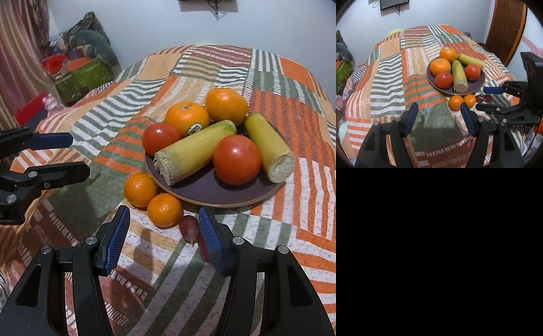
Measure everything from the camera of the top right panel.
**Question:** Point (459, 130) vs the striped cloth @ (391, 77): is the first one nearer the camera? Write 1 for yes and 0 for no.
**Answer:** 1

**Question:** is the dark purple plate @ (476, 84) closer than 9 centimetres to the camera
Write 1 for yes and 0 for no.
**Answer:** 0

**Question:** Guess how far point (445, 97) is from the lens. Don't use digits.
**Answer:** twenty-one centimetres

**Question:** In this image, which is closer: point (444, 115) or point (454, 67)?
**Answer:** point (444, 115)

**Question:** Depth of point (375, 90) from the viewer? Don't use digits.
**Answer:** nineteen centimetres

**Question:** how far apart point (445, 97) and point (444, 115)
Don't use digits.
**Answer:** five centimetres

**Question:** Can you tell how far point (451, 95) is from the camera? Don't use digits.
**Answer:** twenty-one centimetres

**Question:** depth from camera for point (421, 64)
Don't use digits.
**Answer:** thirty centimetres

